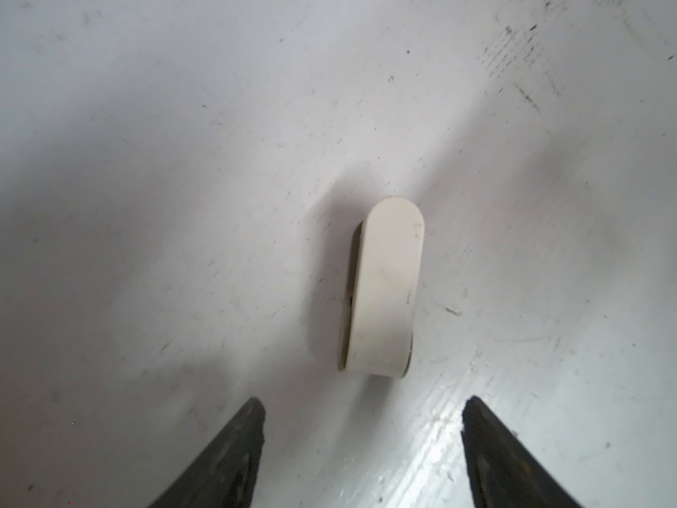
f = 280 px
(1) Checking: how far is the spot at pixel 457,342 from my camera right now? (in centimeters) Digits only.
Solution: 13.4
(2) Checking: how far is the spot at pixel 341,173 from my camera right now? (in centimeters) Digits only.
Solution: 14.6
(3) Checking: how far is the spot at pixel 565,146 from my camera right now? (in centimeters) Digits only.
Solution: 15.3
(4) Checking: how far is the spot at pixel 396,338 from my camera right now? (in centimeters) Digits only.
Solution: 10.5
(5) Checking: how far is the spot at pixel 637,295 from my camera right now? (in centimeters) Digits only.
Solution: 14.0
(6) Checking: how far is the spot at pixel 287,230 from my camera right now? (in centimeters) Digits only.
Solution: 14.1
